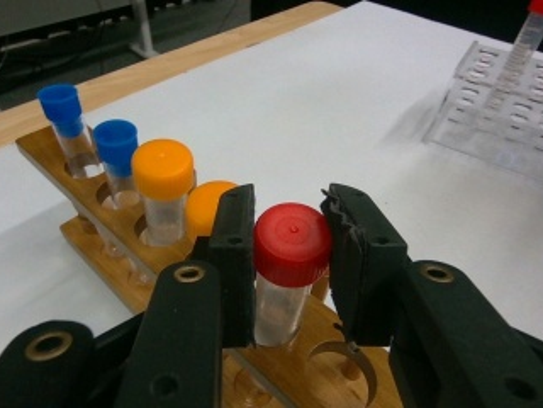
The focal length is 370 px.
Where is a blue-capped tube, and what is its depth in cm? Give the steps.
Pixel: (56, 97)
Edges: (54, 86), (85, 178)
Size in the image = √((85 − 54)² + (178 − 86)²) = 97 px
Physical size ≈ 4.4 cm
Depth = focal length × physical size / size in the image = 370 × 4.4 / 97 = 16.8 cm
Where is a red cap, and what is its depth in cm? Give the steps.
Pixel: (292, 235)
Edges: (292, 203), (292, 286)
Size in the image = 286 − 203 = 83 px
Physical size ≈ 2.1 cm
Depth = focal length × physical size / size in the image = 370 × 2.1 / 83 = 9.4 cm
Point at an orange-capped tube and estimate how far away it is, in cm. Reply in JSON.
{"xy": [162, 160], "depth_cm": 11.8}
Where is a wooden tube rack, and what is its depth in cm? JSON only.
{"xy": [307, 373], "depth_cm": 11.9}
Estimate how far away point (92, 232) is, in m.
0.238
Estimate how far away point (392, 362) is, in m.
0.077
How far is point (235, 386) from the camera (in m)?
0.179
